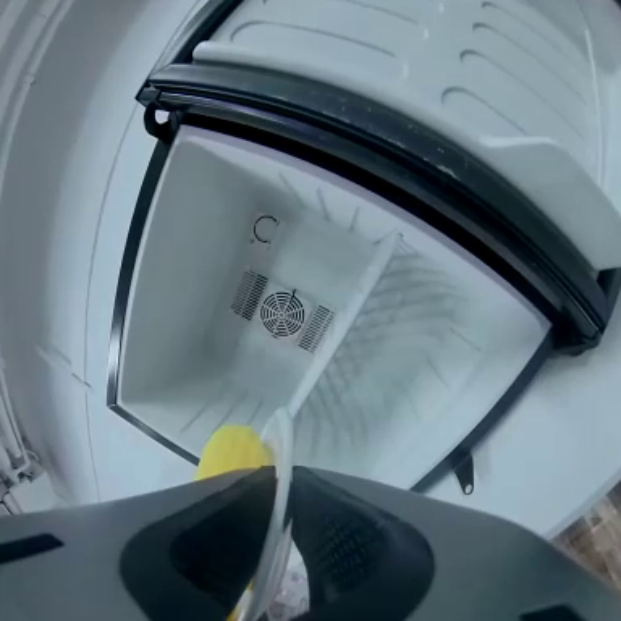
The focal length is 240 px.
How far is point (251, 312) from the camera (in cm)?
45.6
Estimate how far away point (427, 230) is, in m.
0.17
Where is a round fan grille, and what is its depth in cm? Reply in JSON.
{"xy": [282, 311], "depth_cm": 42.5}
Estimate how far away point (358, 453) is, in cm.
43.3
